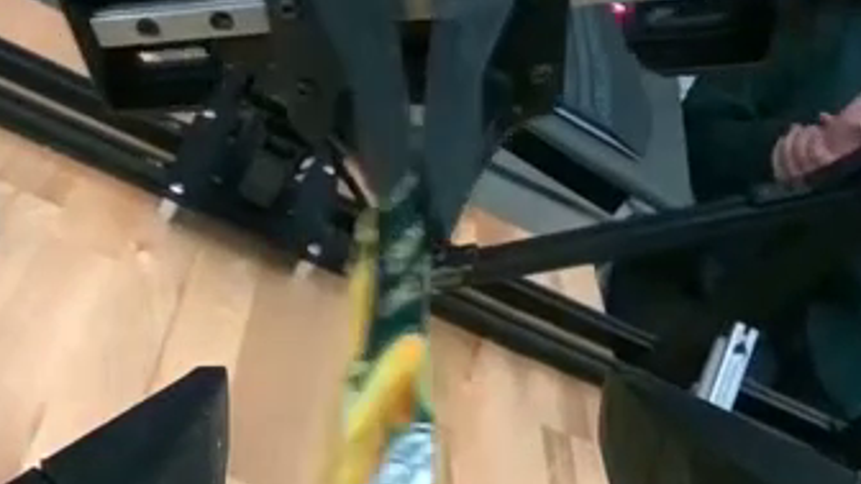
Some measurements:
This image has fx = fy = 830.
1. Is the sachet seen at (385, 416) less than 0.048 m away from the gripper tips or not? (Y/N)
Y
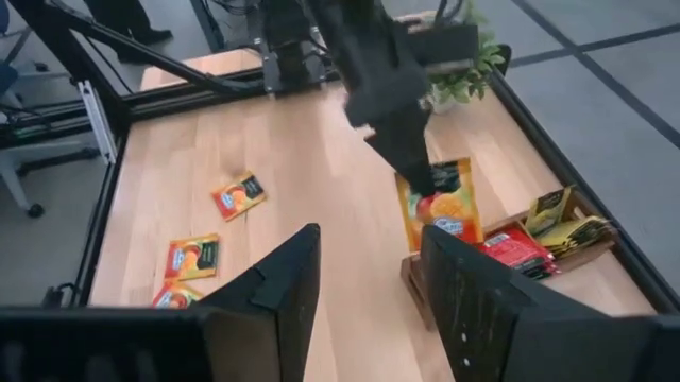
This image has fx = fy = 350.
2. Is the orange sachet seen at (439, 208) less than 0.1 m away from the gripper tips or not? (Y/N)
N
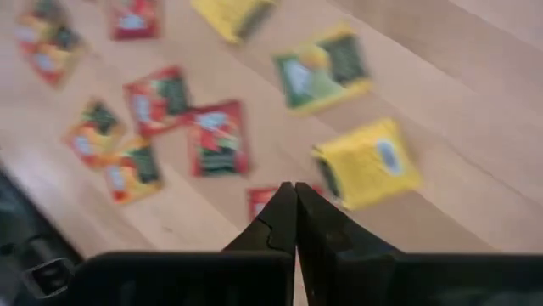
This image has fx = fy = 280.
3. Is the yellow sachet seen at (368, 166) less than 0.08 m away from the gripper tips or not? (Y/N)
N
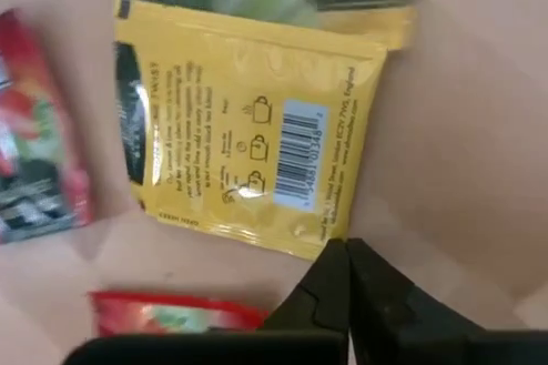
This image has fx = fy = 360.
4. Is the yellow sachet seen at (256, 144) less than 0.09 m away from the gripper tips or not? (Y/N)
Y
